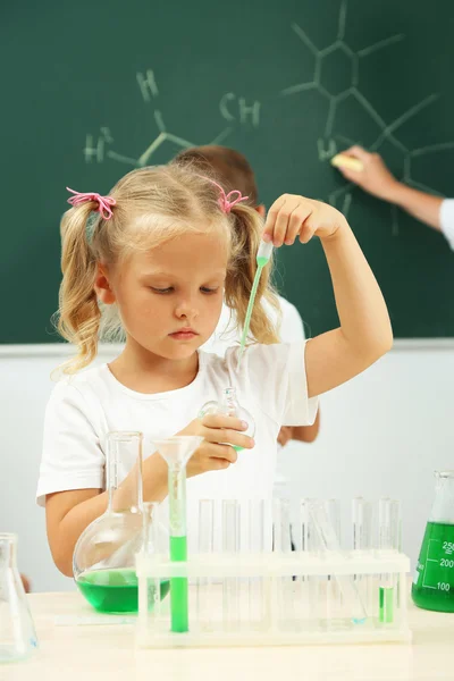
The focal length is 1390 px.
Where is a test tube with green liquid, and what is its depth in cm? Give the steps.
Pixel: (178, 519)
Opposite edges: (176, 437), (178, 632)
Span in the image = sqrt((178 - 176)^2 + (632 - 437)^2) = 195 px
Physical span: about 16.5 cm
Depth = focal length * physical span / span in the image = 1390 * 16.5 / 195 = 117.6 cm
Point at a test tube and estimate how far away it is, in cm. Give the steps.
Pixel: (203, 551)
Opposite edges: (203, 625), (207, 499)
Span in the image = sqrt((207 - 203)^2 + (625 - 499)^2) = 126 px
Physical span: about 10.8 cm
Depth = focal length * physical span / span in the image = 1390 * 10.8 / 126 = 119.1 cm
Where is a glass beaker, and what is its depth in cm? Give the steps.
Pixel: (116, 532)
Opposite edges: (104, 612), (127, 433)
Span in the image = sqrt((127 - 104)^2 + (612 - 433)^2) = 180 px
Physical span: about 16.3 cm
Depth = focal length * physical span / span in the image = 1390 * 16.3 / 180 = 125.9 cm
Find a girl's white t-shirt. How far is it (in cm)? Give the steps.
Pixel: (170, 415)
Opposite edges: (43, 440), (313, 397)
Span in the image = sqrt((313 - 43)^2 + (440 - 397)^2) = 273 px
Physical span: about 32.1 cm
Depth = focal length * physical span / span in the image = 1390 * 32.1 / 273 = 163.4 cm
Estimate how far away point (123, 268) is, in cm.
160.9
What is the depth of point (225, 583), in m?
1.175
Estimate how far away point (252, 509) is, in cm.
120.5
